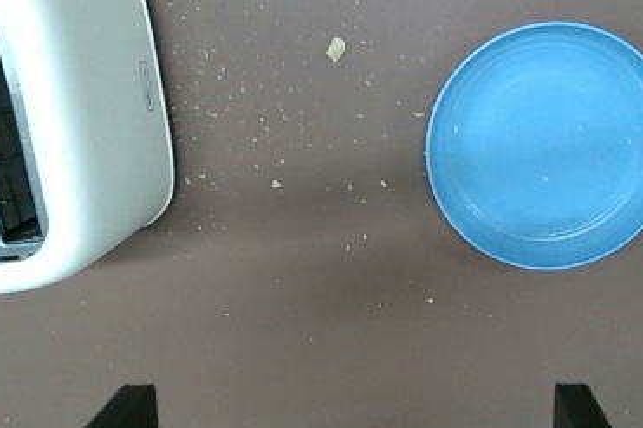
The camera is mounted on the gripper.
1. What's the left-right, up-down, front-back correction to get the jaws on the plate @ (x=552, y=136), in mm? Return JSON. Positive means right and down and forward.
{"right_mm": 132, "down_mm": -36, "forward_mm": 382}
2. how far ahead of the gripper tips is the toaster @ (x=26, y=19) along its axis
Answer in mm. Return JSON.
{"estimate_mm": 222}
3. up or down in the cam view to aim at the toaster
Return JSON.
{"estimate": "up"}
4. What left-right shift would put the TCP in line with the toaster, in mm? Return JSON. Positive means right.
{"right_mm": -201}
